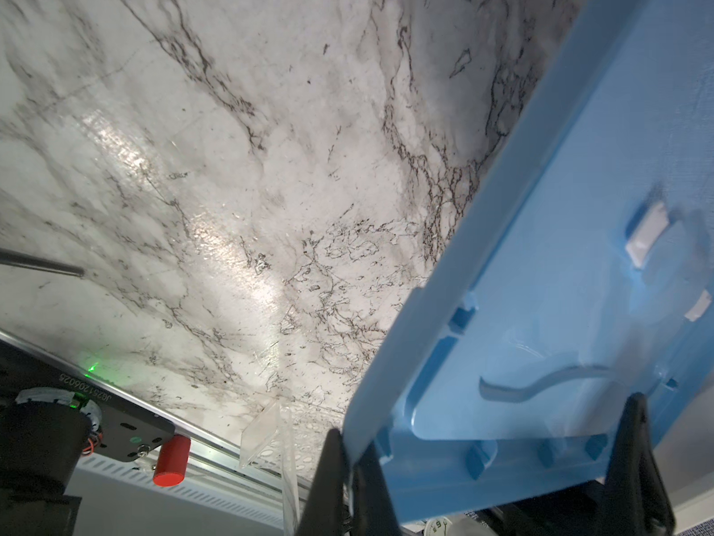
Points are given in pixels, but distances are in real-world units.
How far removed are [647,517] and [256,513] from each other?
51.6 centimetres

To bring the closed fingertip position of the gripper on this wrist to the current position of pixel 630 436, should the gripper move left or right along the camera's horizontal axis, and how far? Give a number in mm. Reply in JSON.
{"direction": "right", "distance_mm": 135}

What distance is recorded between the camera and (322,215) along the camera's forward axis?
221mm

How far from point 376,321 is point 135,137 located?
0.229 m

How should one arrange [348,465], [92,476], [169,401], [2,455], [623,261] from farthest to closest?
1. [92,476]
2. [169,401]
3. [2,455]
4. [623,261]
5. [348,465]

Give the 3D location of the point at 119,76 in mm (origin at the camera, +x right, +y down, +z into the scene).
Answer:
(-123, -92, 150)

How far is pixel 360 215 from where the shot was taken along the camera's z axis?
0.229 m

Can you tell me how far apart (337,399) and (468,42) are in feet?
1.098

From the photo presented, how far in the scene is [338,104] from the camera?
18.4 cm

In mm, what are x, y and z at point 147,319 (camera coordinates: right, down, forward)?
(-169, 39, 230)

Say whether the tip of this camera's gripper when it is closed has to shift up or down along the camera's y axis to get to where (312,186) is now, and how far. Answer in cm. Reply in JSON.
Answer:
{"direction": "up", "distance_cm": 10.5}

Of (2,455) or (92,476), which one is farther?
(92,476)

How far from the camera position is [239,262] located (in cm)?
22.5

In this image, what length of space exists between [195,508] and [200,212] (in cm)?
44.2

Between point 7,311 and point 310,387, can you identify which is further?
point 310,387

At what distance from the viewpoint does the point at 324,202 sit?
8.49 inches

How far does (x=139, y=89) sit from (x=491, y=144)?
22.3 cm

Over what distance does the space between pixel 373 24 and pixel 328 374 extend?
11.22 inches

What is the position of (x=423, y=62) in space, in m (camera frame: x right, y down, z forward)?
(0.039, -0.114, 0.183)

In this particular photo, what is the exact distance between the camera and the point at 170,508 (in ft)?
1.290

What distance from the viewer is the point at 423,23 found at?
0.566 ft

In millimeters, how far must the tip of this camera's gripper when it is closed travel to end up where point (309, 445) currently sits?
355

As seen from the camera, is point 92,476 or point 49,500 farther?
point 92,476

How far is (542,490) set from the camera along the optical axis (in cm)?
16.0

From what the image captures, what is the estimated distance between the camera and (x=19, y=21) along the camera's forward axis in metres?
0.131

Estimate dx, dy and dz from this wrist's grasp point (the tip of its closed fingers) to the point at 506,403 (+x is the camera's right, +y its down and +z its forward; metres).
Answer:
(0.075, 0.006, 0.050)

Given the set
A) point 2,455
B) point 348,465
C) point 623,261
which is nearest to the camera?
point 348,465
